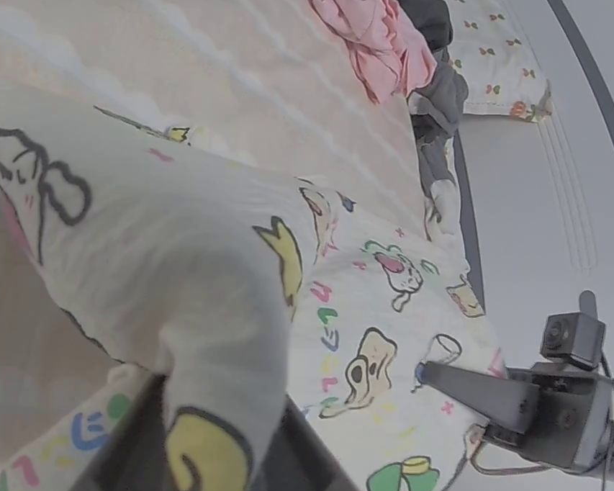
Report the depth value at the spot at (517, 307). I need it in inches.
34.9 inches
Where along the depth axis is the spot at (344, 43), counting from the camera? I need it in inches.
18.7 inches
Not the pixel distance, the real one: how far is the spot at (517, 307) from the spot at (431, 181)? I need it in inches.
16.9 inches
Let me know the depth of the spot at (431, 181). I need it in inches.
27.5 inches
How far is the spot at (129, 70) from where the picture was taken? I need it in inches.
7.0 inches
